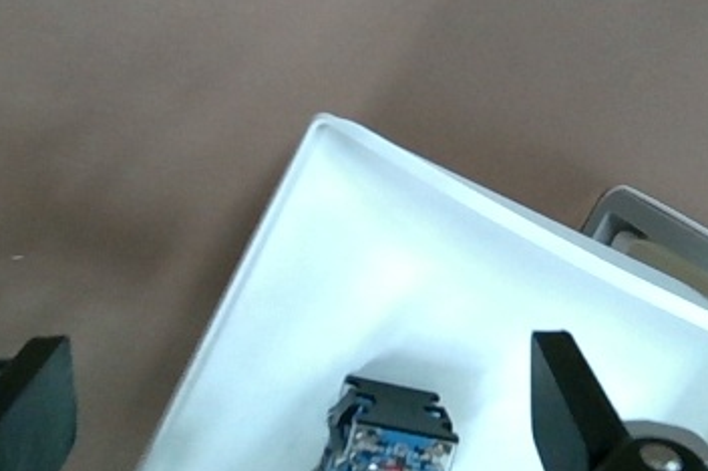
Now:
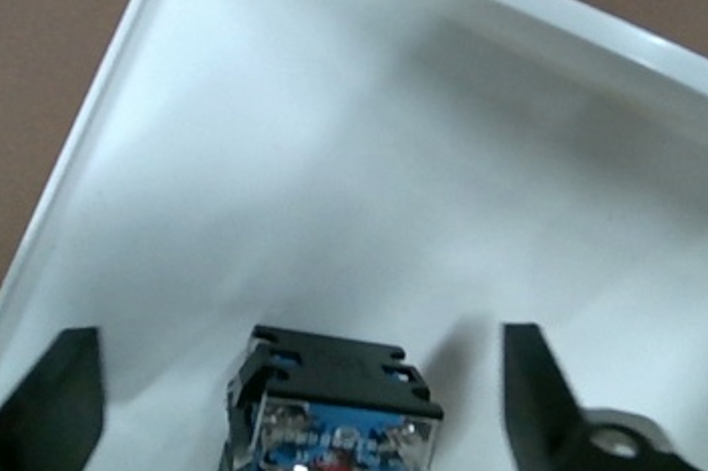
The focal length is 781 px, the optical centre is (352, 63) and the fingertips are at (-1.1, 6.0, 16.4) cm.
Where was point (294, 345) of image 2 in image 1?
[371, 390]
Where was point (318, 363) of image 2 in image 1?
[385, 403]
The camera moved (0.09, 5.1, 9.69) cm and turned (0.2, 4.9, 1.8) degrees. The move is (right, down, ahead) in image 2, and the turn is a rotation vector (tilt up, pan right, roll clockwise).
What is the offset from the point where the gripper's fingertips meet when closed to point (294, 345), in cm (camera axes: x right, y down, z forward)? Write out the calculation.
Same point in image 1: (371, 390)
Lens distortion: small
With the camera's turn undone = (371, 390) rotated by (-0.2, -4.9, -1.8) degrees = (314, 394)
Disparity in y = 394 - 345 = 49 px
Pixels from centre = 394 - 63 = 331 px
Depth = (focal length × move down - pixels from centre × move ahead) / disparity = (781 × 5.1 - 331 × 9.69) / 49 = (3983.1 - 3207.39) / 49 = 775.71 / 49 = 15.8 cm
Right of the camera = (x - centre x) × depth / focal length = (294 - 352) × 15.8 / 781 = -1.2 cm
Down from the camera = (y - centre y) × depth / focal length = (345 - 63) × 15.8 / 781 = 5.7 cm
Offset = (right, down, depth) - fingertips = (-1.2, 5.7, 15.8) - (-1.1, 6.0, 16.4) = (-0.1, -0.3, -0.6) cm
Between the fingers? yes
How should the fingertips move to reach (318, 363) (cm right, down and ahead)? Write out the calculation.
Same point in image 1: (385, 403)
Lens distortion: small
With the camera's turn undone = (385, 403) rotated by (-0.2, -4.9, -1.8) degrees = (329, 406)
Disparity in y = 406 - 363 = 43 px
Pixels from centre = 406 - 63 = 343 px
Depth = (focal length × move down - pixels from centre × move ahead) / disparity = (781 × 5.1 - 343 × 9.69) / 43 = (3983.1 - 3323.67) / 43 = 659.43 / 43 = 15.3 cm
Right of the camera = (x - centre x) × depth / focal length = (318 - 352) × 15.3 / 781 = -0.7 cm
Down from the camera = (y - centre y) × depth / focal length = (363 - 63) × 15.3 / 781 = 5.9 cm
Offset = (right, down, depth) - fingertips = (-0.7, 5.9, 15.3) - (-1.1, 6.0, 16.4) = (0.4, -0.1, -1.1) cm
Between the fingers? yes
